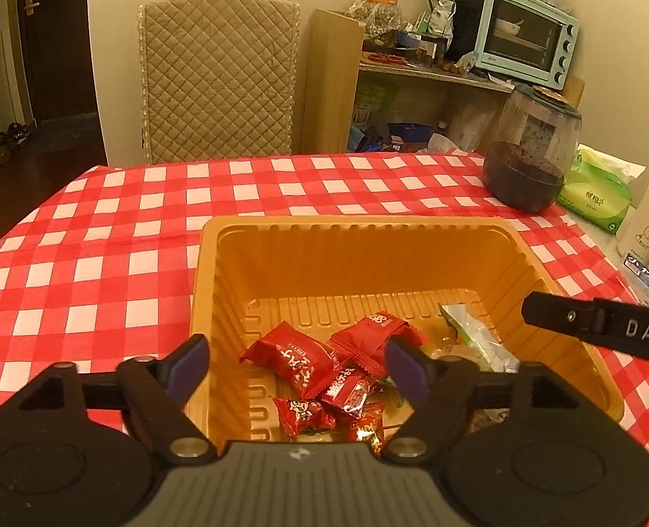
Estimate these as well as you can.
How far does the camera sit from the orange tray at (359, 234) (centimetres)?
Maybe 29.4 cm.
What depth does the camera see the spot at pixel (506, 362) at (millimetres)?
It's roughly 255 mm from the lens.
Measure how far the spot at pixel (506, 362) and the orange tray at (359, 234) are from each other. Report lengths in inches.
Somewhere around 6.1 in.
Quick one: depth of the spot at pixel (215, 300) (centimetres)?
Estimated at 22.3 cm.
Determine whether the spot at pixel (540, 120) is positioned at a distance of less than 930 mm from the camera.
Yes.
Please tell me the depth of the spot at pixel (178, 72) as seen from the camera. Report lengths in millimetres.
Roughly 830 mm from the viewpoint.
